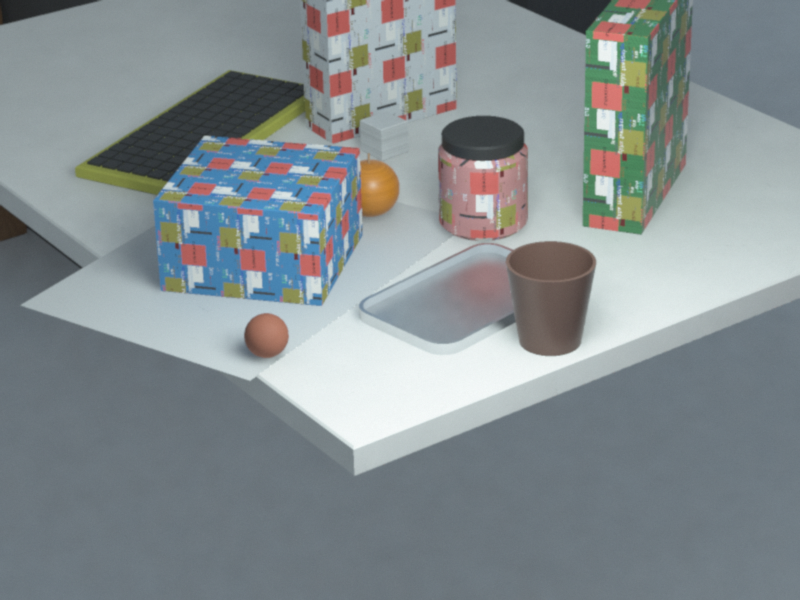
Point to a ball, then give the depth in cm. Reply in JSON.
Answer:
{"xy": [266, 335], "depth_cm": 187.3}

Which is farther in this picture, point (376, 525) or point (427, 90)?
point (376, 525)

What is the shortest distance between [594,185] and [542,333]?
0.27 m

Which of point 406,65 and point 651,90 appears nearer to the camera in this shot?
point 651,90

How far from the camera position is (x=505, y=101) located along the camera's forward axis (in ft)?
7.89

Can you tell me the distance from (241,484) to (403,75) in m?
1.10

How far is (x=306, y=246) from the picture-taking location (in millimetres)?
1954

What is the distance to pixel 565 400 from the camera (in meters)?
3.46

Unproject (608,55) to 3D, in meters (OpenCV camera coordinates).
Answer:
(0.198, -0.232, 2.022)

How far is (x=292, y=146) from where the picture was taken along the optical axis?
207.0 cm

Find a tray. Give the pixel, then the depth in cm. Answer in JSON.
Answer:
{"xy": [446, 302], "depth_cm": 197.6}

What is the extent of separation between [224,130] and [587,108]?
449 mm

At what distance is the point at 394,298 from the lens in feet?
6.51

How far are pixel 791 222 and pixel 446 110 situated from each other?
449 mm

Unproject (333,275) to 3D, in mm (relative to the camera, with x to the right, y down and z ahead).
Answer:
(-63, -23, 2011)

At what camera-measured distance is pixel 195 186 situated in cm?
199.4

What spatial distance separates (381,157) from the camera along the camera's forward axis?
2265 mm

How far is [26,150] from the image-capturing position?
2314 mm
